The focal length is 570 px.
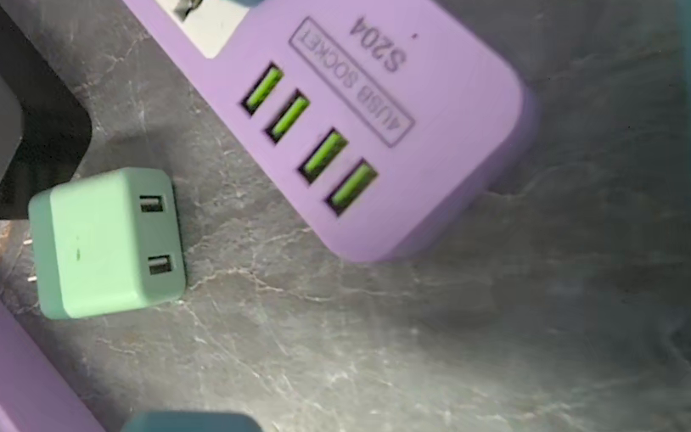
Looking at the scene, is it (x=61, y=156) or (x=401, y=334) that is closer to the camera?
(x=401, y=334)

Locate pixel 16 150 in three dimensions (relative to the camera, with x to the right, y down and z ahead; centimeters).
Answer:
(-10.9, -2.1, 17.0)

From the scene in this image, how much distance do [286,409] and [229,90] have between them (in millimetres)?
88

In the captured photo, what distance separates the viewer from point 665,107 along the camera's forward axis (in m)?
0.14

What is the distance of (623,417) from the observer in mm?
143

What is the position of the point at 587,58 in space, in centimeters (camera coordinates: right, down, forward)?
(4.9, -3.2, 14.2)

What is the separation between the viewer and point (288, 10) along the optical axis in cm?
13.3

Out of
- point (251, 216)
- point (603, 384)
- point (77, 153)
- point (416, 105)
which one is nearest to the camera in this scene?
point (416, 105)

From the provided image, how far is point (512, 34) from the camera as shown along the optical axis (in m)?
0.15

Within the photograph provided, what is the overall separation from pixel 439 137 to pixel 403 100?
10 mm

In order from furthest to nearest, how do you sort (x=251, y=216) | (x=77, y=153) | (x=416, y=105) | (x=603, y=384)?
(x=77, y=153)
(x=251, y=216)
(x=603, y=384)
(x=416, y=105)

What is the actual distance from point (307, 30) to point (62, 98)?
112 mm

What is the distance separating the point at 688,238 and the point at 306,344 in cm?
8.8

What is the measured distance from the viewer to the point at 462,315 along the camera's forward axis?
0.502 ft

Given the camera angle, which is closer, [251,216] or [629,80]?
[629,80]

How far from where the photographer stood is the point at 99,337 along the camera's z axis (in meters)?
0.20

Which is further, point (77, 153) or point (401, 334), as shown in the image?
point (77, 153)

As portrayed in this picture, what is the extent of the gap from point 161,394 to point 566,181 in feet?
0.44

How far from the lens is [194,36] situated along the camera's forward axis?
14.2 cm

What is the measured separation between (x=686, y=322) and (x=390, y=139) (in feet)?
0.22

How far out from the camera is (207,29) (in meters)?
0.14

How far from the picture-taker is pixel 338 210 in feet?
0.43

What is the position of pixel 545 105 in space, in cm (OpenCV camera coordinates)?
(4.2, -2.3, 14.5)
